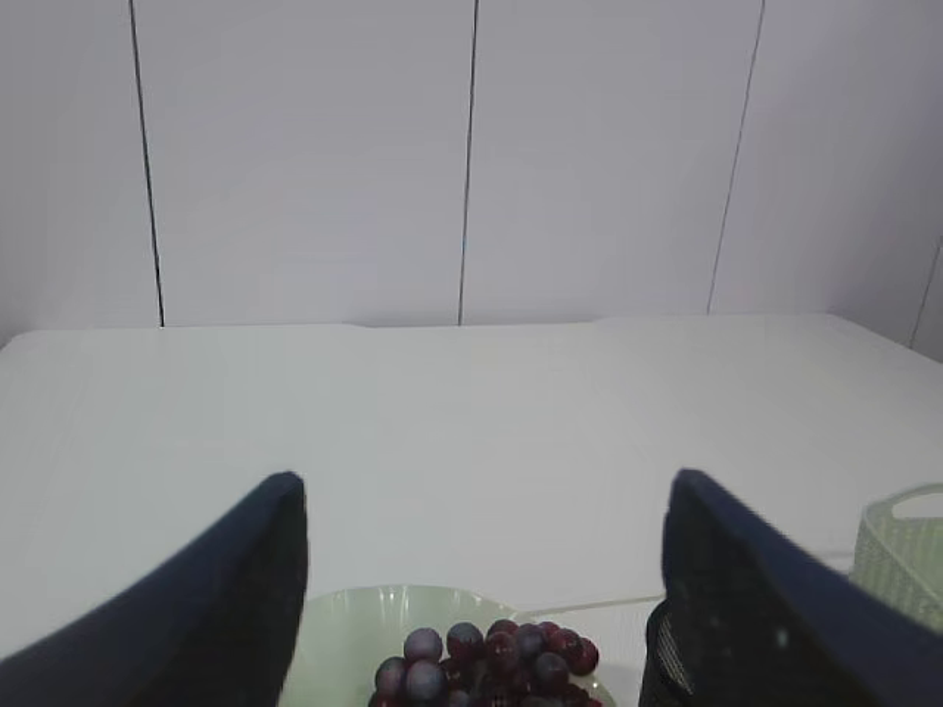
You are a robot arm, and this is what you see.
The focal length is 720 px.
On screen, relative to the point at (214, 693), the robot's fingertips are higher.
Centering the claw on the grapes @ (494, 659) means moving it 1 cm to the right and 20 cm down.
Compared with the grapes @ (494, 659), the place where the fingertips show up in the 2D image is higher.
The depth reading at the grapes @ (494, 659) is 35 cm.
